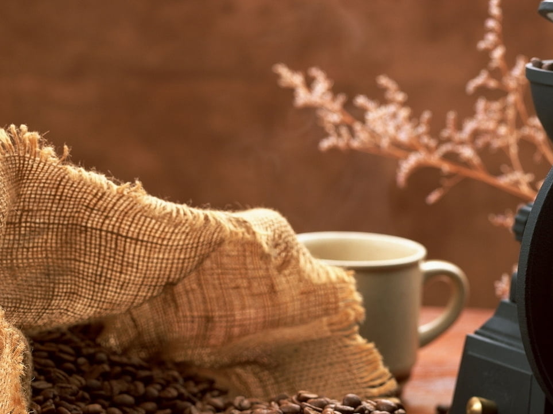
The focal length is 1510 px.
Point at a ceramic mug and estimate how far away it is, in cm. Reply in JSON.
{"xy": [393, 290], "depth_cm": 90.6}
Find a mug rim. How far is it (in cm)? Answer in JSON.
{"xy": [365, 238], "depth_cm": 95.5}
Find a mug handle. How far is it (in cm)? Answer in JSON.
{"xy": [453, 301], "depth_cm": 95.7}
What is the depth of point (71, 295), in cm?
82.5
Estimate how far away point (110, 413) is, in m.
0.798
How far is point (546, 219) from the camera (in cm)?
73.8
